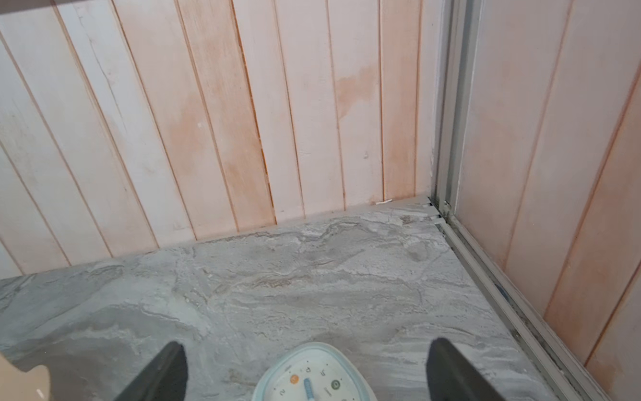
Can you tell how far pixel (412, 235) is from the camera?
about 47.2 cm

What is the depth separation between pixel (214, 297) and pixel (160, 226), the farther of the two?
about 8.4 cm

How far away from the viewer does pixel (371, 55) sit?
about 42.2 cm

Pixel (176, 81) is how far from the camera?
about 41.0 cm

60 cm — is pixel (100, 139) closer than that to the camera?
yep

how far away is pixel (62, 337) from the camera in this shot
about 40.4 cm

